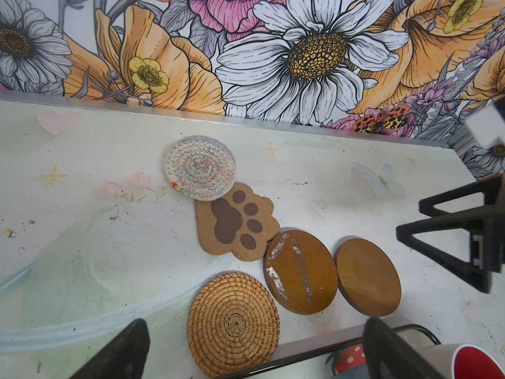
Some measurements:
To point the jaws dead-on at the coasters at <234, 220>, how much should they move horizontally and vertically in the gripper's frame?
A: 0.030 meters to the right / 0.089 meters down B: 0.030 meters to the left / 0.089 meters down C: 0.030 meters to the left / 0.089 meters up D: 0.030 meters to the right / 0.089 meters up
B
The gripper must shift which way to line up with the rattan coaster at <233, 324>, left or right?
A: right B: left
B
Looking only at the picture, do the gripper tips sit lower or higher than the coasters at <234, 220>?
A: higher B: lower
B
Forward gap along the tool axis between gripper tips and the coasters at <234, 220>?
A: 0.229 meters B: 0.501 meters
A
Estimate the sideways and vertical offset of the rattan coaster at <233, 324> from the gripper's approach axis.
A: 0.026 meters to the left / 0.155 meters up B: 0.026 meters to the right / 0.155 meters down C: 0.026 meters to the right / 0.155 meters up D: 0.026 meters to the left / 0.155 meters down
D
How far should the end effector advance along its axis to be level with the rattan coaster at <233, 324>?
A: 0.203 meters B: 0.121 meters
B
